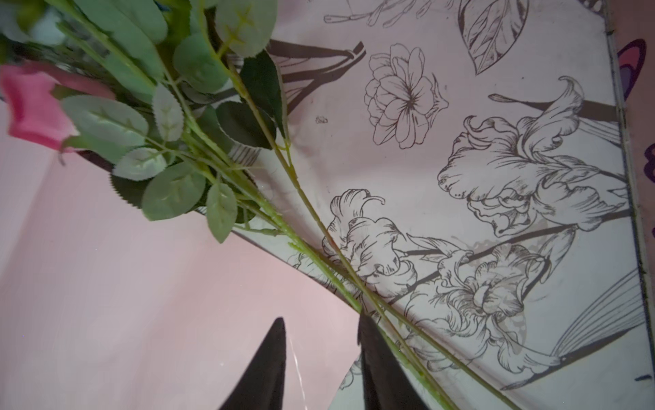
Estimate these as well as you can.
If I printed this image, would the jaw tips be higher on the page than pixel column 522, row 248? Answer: No.
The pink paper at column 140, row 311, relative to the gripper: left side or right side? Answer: Left.
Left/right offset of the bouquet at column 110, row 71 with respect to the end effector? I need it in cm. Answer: Left by 12 cm.
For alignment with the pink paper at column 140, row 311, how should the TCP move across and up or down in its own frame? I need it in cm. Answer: Left by 14 cm; down by 6 cm.
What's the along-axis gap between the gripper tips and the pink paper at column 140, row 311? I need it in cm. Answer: 6 cm.
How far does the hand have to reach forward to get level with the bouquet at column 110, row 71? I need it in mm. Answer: 89 mm.
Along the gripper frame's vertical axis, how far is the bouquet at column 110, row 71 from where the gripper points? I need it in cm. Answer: Up by 9 cm.
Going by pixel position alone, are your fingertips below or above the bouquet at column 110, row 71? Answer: Below.
